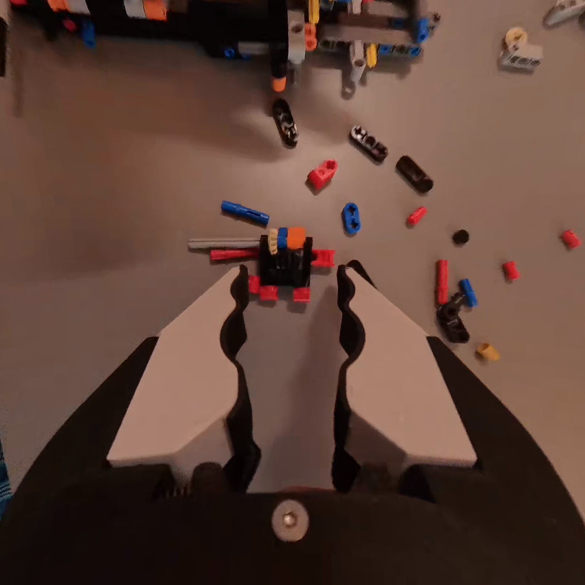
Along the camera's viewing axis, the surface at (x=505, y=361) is 0.174 m out.
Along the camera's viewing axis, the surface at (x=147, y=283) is 0.155 m out.
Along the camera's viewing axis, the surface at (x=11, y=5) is 0.147 m out.
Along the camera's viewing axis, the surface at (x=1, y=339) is 0.145 m out.
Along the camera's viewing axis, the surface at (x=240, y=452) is 0.151 m out.
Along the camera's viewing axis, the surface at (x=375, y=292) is 0.113 m out.
